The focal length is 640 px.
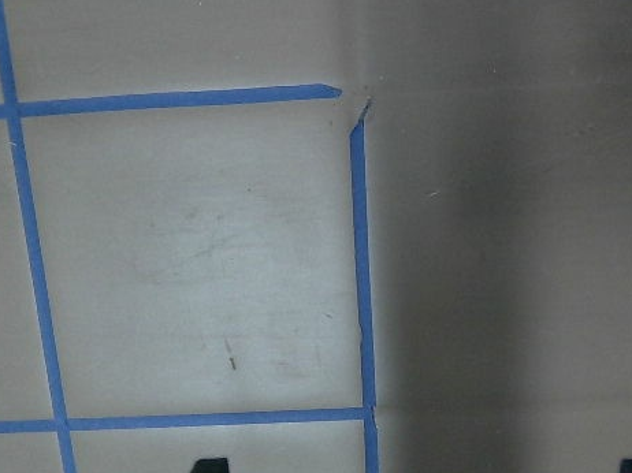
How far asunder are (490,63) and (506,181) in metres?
0.080

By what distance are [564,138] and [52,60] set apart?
35.3cm

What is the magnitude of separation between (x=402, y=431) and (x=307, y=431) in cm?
7.3

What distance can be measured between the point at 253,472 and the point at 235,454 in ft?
0.066

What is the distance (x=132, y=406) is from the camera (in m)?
0.495

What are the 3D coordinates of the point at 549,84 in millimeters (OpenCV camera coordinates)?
(157, -103, 426)

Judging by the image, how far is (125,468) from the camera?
1.657 ft

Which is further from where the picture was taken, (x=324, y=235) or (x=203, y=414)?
(x=203, y=414)

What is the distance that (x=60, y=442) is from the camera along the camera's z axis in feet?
1.660

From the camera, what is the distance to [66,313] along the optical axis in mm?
487

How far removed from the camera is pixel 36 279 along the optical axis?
48.4 cm

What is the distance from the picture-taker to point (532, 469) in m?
0.475

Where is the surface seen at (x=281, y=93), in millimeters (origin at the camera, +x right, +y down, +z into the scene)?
(-23, -97, 444)

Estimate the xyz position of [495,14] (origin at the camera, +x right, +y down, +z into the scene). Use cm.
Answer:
(11.9, -14.7, 42.2)

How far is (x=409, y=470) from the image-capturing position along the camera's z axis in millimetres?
485

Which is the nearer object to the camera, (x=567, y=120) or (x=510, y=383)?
(x=567, y=120)

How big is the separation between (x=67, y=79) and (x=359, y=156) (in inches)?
8.08

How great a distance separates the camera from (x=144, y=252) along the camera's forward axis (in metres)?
0.473

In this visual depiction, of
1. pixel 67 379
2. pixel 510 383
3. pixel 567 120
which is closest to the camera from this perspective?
pixel 567 120

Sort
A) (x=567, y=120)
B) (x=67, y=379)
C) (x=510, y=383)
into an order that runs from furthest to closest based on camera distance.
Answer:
(x=67, y=379) → (x=510, y=383) → (x=567, y=120)

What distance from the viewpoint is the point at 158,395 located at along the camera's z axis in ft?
1.613

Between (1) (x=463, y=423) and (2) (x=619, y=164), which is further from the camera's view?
(1) (x=463, y=423)

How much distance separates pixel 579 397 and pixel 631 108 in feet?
0.695
